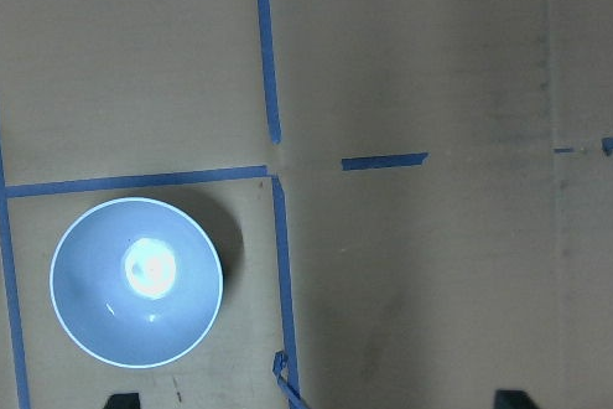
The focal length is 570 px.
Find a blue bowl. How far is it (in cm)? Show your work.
Pixel: (136, 275)
Endpoints: (50, 283), (222, 283)
Apparent span = 222 - 50 = 172 px
Physical span ≈ 13.7 cm
Distance = focal length × physical span / apparent span = 570 × 13.7 / 172 = 45.4 cm
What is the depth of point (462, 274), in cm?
49.8
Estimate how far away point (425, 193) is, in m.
0.492
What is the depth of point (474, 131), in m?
0.487
